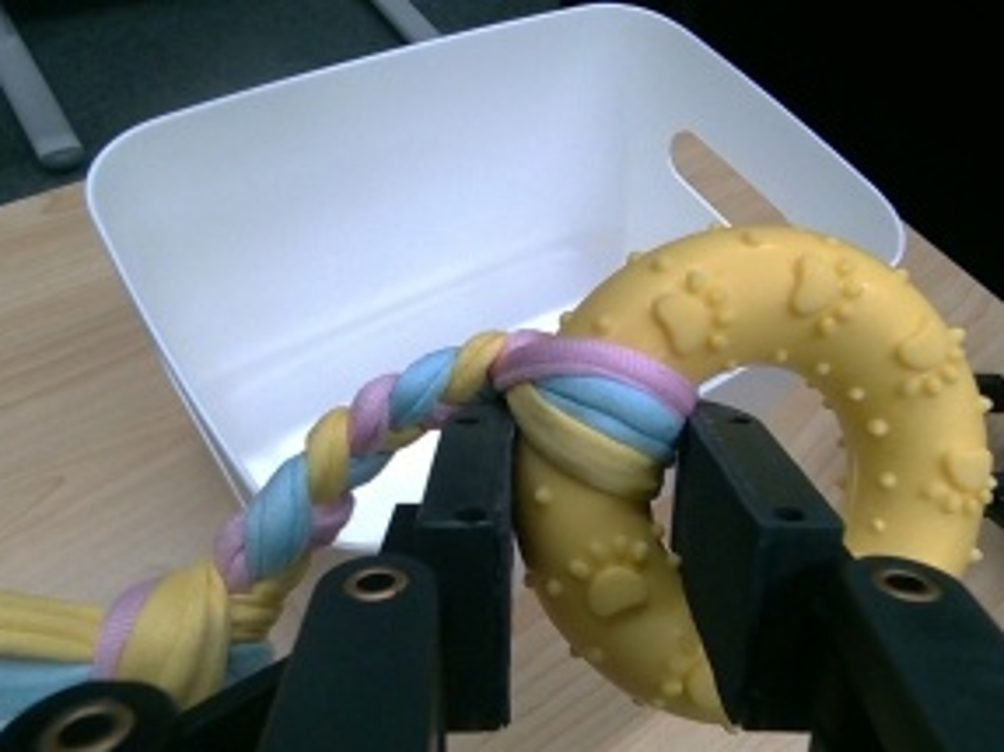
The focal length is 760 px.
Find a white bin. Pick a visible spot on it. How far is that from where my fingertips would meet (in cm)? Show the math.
Where the fingertips would meet: pixel (586, 470), depth ≈ 11.4 cm
White bin: pixel (306, 225), depth ≈ 32.6 cm
Ahead = object depth - fingertip depth = 32.6 - 11.4 = 21.2 cm
Right of the fingertips ≈ -10.2 cm
Down from the fingertips ≈ -9.1 cm
Distance = √(ahead² + right² + down²) = √(21.2² + (-10.2)² + (-9.1)²) = 25.2 cm
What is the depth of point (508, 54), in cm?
32.9
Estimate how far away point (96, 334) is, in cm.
37.6
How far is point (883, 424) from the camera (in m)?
0.097
